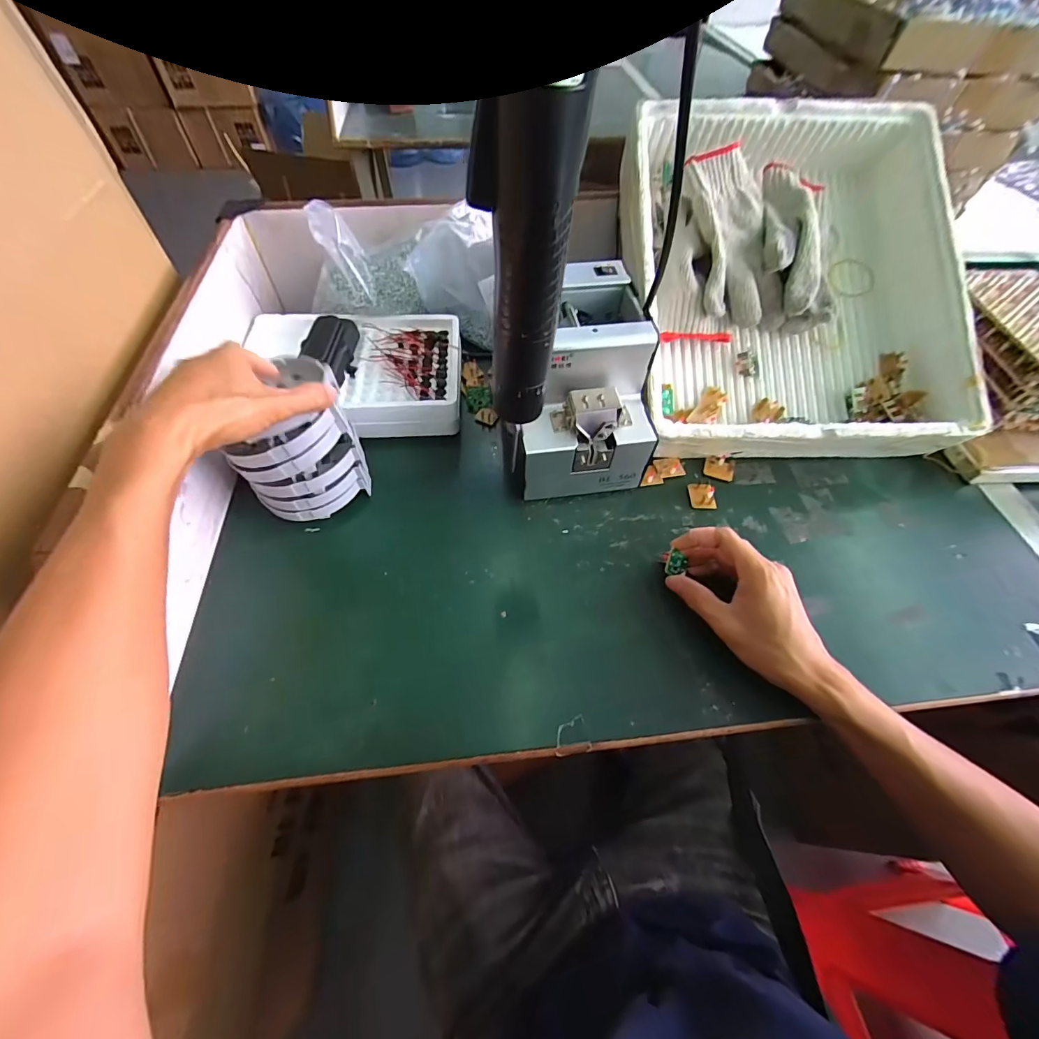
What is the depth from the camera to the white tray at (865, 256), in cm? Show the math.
Opposite edges: (626, 270), (966, 270)
True size parallel to the image plane ~ 36.4 cm
Apparent size = 966 - 626 = 340 px
Focal length ~ 440 px
Depth = focal length * true size / apparent size = 440 * 36.4 / 340 = 47.1 cm
